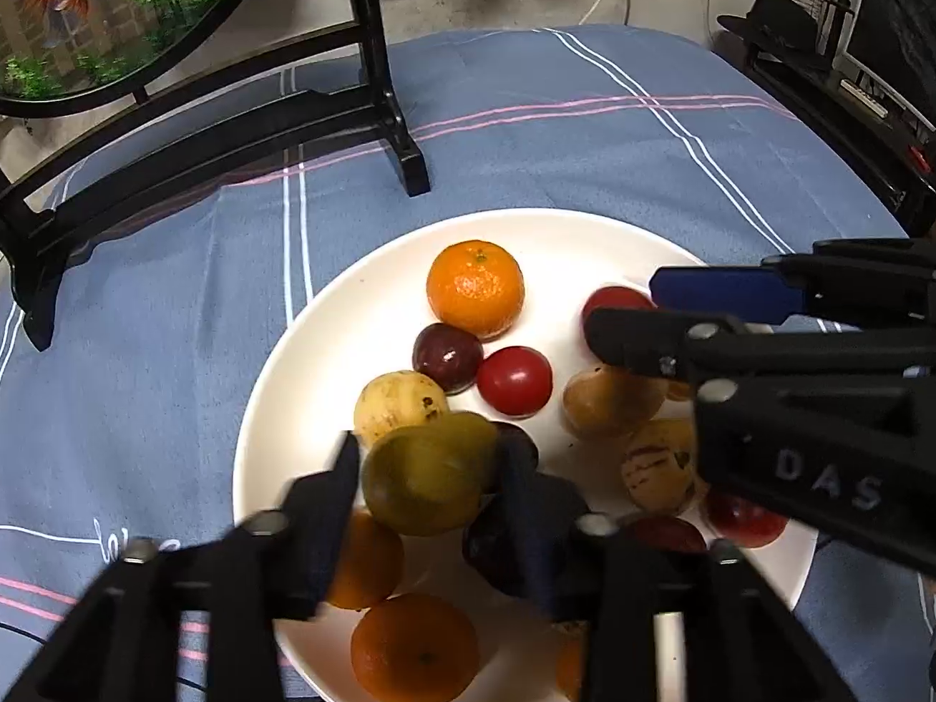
Ranked by vertical place in the image, with rank 1 nearest the top edge, which of the yellow-green fruit at (x=430, y=484) or the orange mandarin at (x=474, y=286) has the lower-numbered rank?
[a] the yellow-green fruit
[b] the orange mandarin
Answer: b
If you rotated this photo by 180 degrees, would the yellow-green fruit at (x=430, y=484) be the higher of the two, compared with the orange mandarin at (x=474, y=286)?
[a] no
[b] yes
Answer: b
